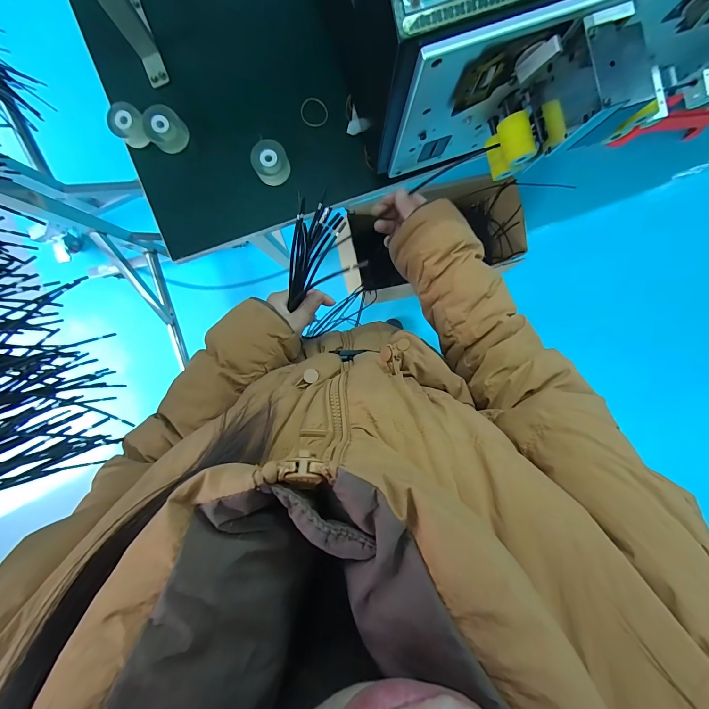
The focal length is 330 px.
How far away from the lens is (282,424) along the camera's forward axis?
0.24 meters

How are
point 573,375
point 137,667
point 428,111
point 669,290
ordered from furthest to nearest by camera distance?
point 669,290 > point 428,111 > point 573,375 > point 137,667

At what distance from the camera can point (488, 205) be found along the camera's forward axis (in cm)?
117.0

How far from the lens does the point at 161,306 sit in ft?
3.71

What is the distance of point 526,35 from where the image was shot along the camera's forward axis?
0.30 metres

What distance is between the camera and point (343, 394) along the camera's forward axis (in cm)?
24.9

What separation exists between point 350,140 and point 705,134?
4.885ft

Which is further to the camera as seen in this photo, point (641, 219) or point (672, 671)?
point (641, 219)

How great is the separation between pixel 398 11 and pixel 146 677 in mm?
421

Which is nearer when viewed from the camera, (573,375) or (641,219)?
(573,375)

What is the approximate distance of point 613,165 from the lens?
133.4cm

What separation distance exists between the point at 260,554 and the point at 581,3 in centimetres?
47.6

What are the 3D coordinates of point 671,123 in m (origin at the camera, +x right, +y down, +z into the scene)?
(1.128, -0.823, 1.177)

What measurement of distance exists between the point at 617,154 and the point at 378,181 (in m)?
1.35

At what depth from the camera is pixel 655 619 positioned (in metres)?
0.14

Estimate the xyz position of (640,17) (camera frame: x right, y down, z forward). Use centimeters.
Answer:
(26.7, -31.5, 30.9)

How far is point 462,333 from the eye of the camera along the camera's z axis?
1.258ft

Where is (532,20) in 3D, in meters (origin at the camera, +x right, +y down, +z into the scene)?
(0.159, -0.298, 0.295)

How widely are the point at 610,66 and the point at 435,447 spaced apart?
381 millimetres

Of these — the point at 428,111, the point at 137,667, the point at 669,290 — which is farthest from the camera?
the point at 669,290

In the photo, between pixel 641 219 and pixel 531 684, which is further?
pixel 641 219

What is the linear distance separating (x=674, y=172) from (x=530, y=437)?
5.633 feet

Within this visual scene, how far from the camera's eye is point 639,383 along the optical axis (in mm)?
1885
